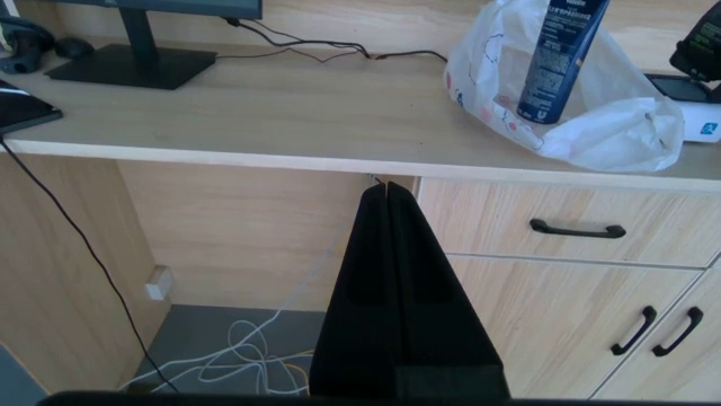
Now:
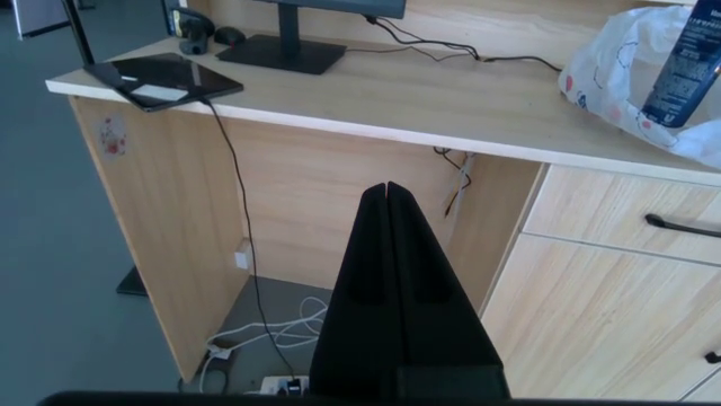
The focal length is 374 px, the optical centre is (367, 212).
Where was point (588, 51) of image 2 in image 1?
[463, 44]
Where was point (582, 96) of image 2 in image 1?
[460, 94]
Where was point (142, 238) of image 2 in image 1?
out of view
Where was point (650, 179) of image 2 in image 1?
[527, 184]
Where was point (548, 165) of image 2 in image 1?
[419, 178]
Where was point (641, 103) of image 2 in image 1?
[516, 99]
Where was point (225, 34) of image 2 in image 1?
[65, 46]
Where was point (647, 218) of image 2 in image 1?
[531, 224]
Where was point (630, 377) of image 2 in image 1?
[548, 377]
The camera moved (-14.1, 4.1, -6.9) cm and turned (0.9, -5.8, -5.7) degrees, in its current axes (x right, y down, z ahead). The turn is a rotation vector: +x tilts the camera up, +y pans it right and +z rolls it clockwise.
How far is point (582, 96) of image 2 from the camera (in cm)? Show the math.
Same point in image 1: (460, 94)
Lens distortion: small
Corrected for the turn = (460, 94) rotated by (-0.9, 5.8, 5.7) degrees = (512, 109)
Shift in x = 512 - 582 = -70 px
Pixels from centre = 512 - 367 = 145 px
Depth = (focal length * move right - pixels from centre * move ahead) / shift = (374 * (-14.1) - 145 * (-6.9)) / (-70) = (-5273.4 - (-1000.5)) / (-70) = -4272.9 / (-70) = 61.0 cm
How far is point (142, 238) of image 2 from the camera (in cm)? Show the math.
Same point in image 1: out of view, so can't triangulate
Depth: about 83.1 cm
